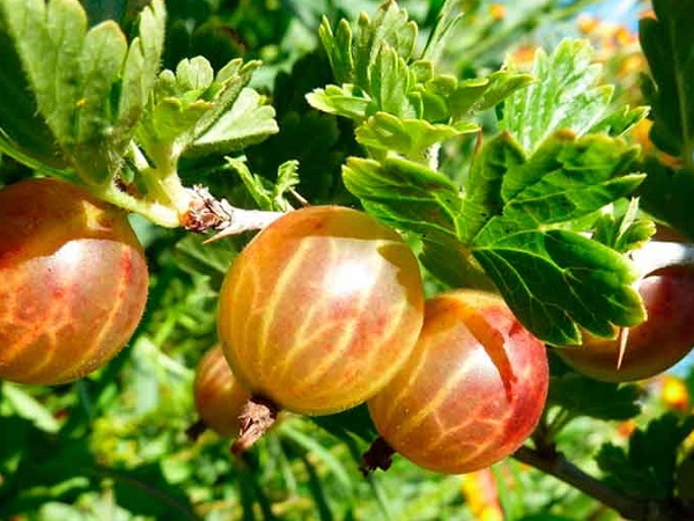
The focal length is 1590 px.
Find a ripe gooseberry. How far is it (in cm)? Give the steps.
Location: (319, 313)
Edge pixels: (236, 449), (382, 225)
Size in pixels = √((382 - 236)² + (449 - 225)²) = 267 px
True size ≈ 2.5 cm
Depth = focal length · true size / size in pixels = 1590 · 2.5 / 267 = 14.9 cm
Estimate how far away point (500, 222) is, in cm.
15.4
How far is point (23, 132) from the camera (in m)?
0.146
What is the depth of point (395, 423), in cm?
15.9
